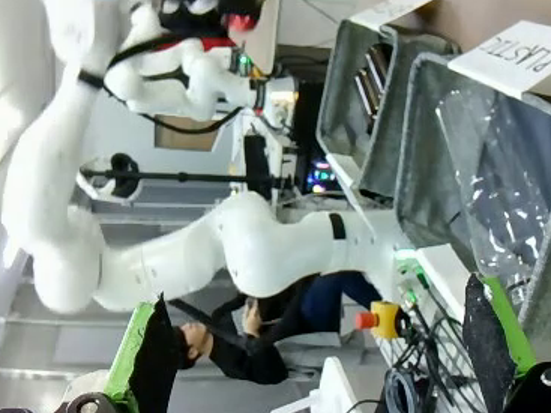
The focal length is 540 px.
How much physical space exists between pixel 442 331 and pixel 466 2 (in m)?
0.576

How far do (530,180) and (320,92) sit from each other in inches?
58.17

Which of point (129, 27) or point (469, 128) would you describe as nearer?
point (469, 128)

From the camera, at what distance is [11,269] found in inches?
164.42

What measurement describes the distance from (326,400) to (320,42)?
73.41 inches

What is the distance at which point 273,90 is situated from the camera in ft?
6.730

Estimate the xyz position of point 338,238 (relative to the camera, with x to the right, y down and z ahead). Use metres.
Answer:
(0.109, 0.055, 0.947)

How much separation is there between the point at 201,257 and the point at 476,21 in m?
0.576

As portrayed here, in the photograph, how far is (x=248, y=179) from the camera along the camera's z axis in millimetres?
2231

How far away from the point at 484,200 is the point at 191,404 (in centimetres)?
308.6

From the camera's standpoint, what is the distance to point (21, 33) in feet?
13.801

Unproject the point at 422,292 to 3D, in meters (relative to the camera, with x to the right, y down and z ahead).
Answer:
(0.273, 0.162, 0.992)

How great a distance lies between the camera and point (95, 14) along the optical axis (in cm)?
68.2

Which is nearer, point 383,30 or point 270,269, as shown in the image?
point 383,30

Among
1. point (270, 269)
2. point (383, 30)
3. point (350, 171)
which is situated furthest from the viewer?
point (270, 269)

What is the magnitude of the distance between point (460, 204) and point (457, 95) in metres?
0.139

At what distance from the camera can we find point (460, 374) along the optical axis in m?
0.895

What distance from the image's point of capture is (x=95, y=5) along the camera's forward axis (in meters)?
0.674

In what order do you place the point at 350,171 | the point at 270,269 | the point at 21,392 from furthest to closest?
1. the point at 21,392
2. the point at 270,269
3. the point at 350,171

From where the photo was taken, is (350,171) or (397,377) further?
(397,377)

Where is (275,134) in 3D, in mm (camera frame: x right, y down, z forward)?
(-1, -279, 2112)

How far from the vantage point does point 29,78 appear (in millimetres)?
4506

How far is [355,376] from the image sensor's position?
1229 millimetres
